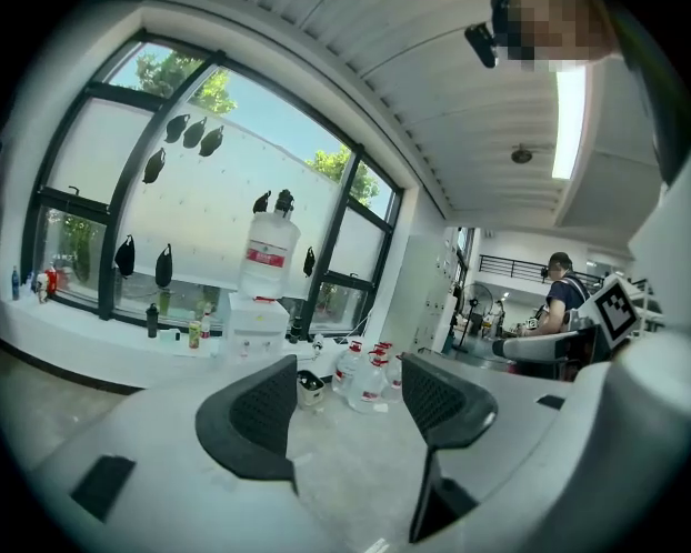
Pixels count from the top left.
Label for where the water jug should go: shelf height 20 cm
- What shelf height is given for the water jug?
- The shelf height given is 20 cm.
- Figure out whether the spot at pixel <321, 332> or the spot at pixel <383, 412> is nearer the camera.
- the spot at pixel <383, 412>
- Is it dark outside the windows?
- No, it's daylight.
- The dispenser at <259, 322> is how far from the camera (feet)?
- approximately 2.5 ft
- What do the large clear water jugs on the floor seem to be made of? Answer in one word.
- Plastic
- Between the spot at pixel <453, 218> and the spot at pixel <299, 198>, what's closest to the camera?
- the spot at pixel <299, 198>
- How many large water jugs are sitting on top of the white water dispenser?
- There is one large water jug on top of the dispenser.
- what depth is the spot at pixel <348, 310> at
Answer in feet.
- approximately 6.9 ft
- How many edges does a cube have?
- A cube has 12 edges.
